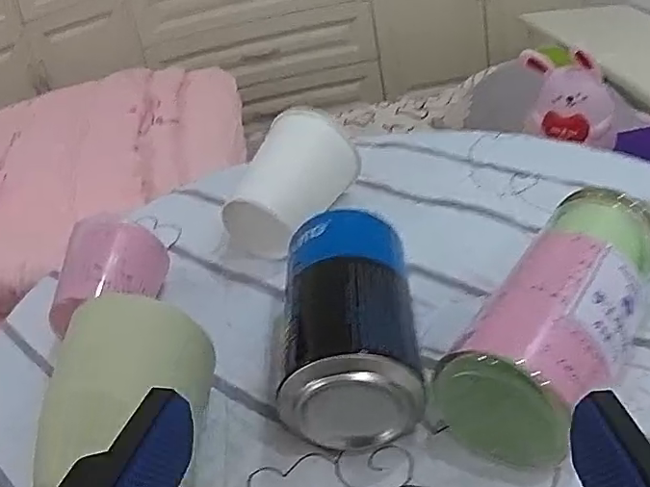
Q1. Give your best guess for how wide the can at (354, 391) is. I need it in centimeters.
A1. 5.7 centimeters

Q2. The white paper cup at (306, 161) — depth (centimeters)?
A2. 38.0 centimeters

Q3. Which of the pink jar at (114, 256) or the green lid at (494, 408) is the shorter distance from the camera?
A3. the green lid

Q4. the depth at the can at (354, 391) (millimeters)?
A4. 233 millimeters

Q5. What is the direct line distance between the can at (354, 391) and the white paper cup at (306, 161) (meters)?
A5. 0.190 meters

